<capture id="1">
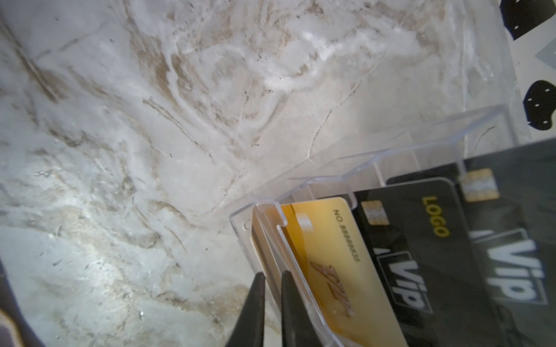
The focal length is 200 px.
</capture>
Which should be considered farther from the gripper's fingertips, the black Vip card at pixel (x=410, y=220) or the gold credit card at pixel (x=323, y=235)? black Vip card
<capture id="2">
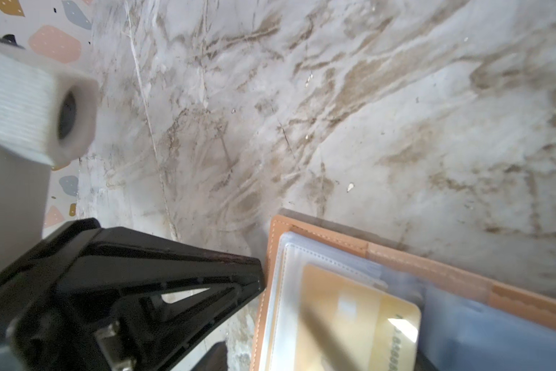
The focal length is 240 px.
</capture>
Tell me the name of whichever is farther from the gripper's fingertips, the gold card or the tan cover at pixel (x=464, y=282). tan cover
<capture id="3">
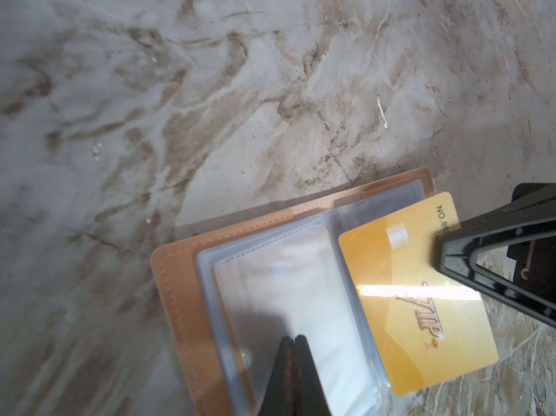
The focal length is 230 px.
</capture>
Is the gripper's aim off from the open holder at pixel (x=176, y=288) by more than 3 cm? yes
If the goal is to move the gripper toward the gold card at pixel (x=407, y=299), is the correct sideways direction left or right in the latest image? right
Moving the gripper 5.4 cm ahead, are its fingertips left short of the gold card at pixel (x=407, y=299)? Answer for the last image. no
